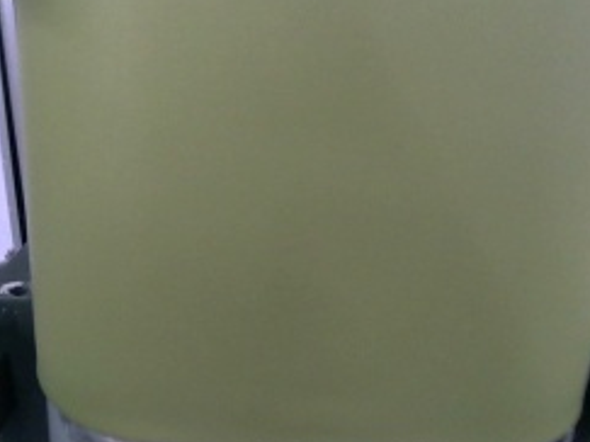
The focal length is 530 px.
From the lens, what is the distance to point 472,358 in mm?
65

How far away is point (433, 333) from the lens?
0.063 metres

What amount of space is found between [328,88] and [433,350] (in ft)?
0.107

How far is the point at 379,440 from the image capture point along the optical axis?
0.066 meters

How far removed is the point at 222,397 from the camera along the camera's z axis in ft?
0.206

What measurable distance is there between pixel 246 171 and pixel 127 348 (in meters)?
0.025

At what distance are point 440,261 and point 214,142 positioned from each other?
0.092 ft

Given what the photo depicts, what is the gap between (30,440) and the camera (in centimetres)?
8.2

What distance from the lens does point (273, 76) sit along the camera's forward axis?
0.173 ft

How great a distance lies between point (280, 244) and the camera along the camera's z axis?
0.190 ft

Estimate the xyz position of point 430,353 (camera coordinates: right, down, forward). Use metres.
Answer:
(0.015, 0.015, 0.064)

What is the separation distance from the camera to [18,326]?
7.7cm

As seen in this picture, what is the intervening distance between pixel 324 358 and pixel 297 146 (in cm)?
2.5

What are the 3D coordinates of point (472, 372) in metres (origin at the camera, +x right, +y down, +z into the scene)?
(0.020, 0.018, 0.065)

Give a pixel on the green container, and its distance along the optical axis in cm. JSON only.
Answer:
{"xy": [343, 183], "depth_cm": 5.7}
